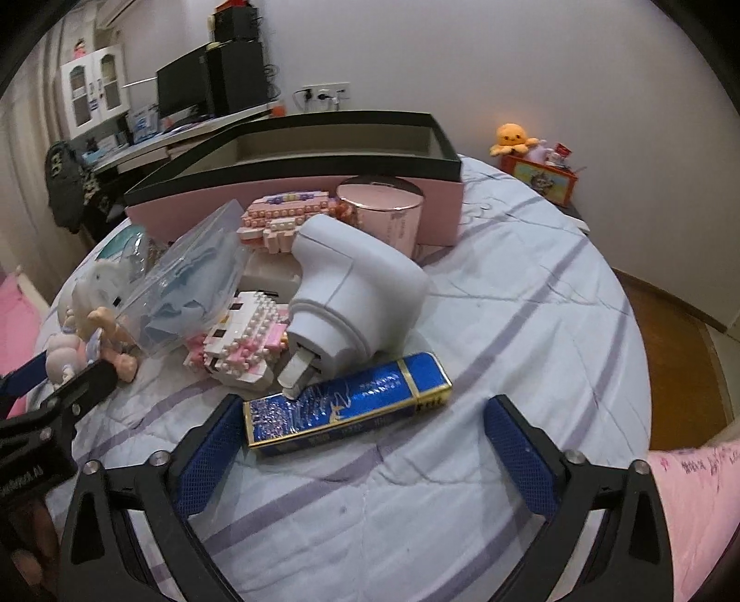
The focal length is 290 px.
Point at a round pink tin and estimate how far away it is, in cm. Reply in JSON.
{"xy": [384, 213], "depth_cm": 12.6}
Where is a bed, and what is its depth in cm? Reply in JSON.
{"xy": [508, 324], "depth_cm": 13.2}
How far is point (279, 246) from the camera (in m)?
0.122
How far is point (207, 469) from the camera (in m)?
0.069
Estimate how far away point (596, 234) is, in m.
1.104
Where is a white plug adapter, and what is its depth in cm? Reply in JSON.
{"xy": [355, 297], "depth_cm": 9.7}
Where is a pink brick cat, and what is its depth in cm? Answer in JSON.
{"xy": [244, 343], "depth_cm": 10.4}
